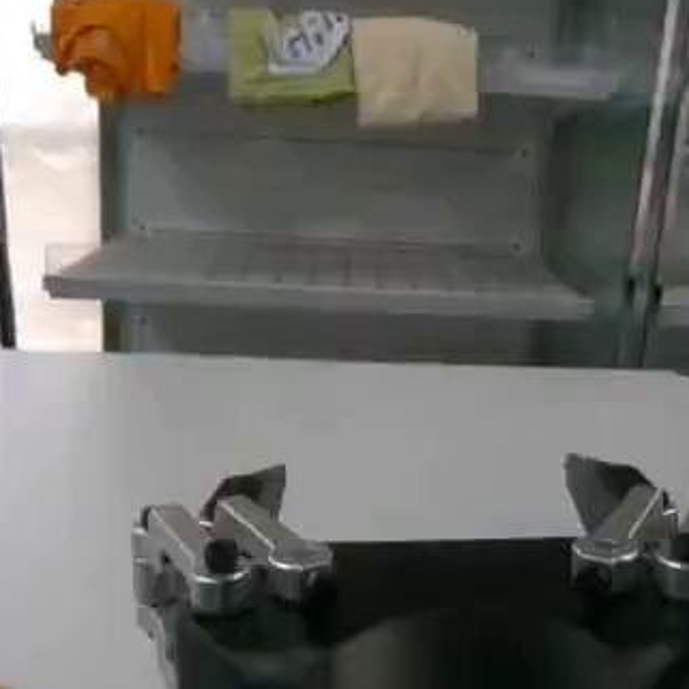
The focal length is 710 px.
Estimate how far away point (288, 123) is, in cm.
144.8
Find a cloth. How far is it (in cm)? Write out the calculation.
Pixel: (116, 28)
Edges: (54, 45), (179, 45)
Apparent span = 179 - 54 = 125 px
Physical span ~ 18.1 cm
Depth = focal length * physical span / apparent span = 710 * 18.1 / 125 = 102.8 cm
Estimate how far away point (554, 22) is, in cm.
145.7
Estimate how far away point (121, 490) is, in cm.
40.2
